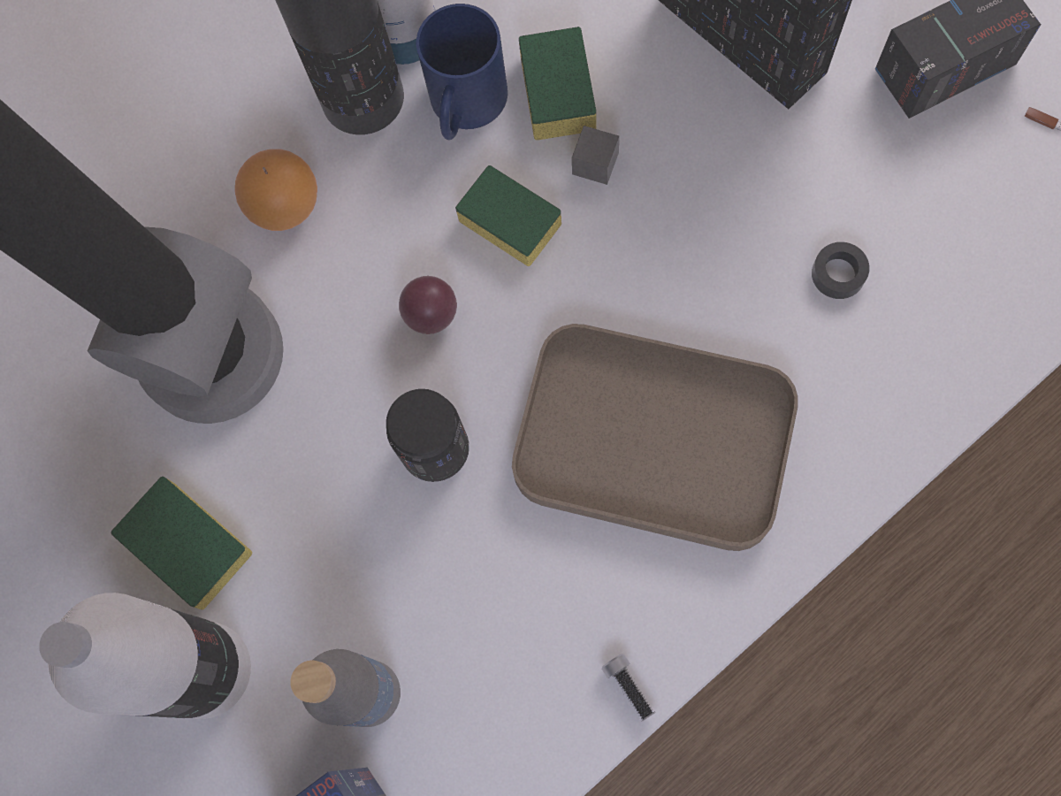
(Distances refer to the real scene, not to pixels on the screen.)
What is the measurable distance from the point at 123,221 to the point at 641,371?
49.8 cm

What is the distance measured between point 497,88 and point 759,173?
280 mm

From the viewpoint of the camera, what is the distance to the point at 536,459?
3.780 ft

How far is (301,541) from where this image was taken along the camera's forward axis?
114.5cm

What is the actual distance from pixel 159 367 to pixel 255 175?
245 mm

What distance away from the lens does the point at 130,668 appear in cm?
86.6

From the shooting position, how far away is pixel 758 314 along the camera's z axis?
1184 mm

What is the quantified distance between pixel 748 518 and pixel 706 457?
0.227 ft

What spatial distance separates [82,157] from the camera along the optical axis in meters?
1.271

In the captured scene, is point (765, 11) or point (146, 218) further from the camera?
point (146, 218)

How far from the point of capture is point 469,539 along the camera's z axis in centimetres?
113.8

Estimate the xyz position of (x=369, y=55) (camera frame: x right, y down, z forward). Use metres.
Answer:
(-0.153, -0.324, 1.139)

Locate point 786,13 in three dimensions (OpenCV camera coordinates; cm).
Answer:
(23.7, -35.6, 111.6)

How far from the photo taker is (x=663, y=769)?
72.63 inches

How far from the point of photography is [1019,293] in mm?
1175

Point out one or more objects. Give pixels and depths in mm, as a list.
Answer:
- box (953, 49): 1169 mm
- sponge (181, 543): 1119 mm

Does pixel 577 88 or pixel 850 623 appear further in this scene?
pixel 850 623

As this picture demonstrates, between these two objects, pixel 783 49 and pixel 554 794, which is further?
pixel 783 49
